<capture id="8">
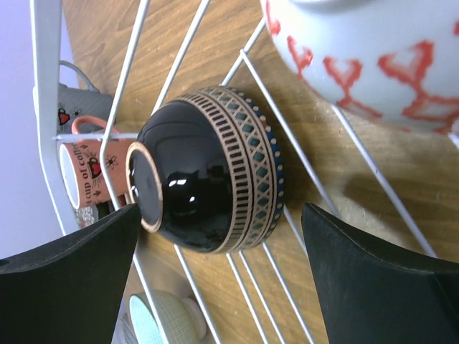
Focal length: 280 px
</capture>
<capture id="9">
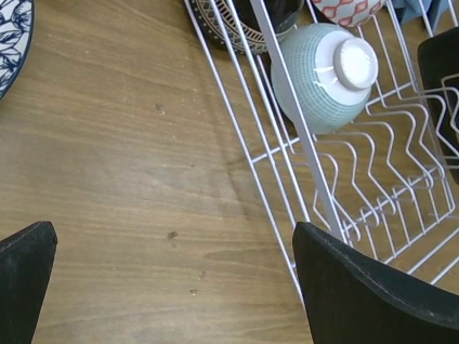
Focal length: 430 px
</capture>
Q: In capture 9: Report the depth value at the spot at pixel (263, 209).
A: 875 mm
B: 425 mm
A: B: 425 mm
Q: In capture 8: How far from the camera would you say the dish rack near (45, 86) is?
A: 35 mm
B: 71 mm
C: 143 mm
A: C: 143 mm
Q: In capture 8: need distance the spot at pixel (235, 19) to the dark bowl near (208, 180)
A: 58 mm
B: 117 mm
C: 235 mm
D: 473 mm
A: B: 117 mm
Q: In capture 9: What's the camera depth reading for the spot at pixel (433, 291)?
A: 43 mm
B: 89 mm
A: B: 89 mm
